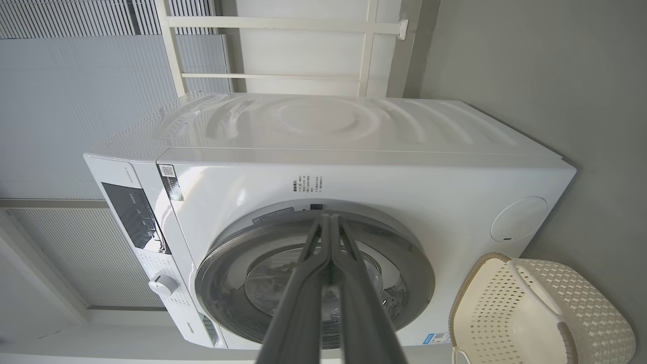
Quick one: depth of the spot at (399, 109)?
22.2 inches
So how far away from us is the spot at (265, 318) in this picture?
20.7 inches
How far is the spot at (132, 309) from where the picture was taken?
67.1 inches
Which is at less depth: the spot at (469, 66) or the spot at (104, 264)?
The spot at (469, 66)
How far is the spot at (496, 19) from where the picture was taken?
22.0 inches
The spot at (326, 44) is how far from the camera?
38.2 inches
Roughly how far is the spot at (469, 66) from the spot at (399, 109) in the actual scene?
11.1 inches
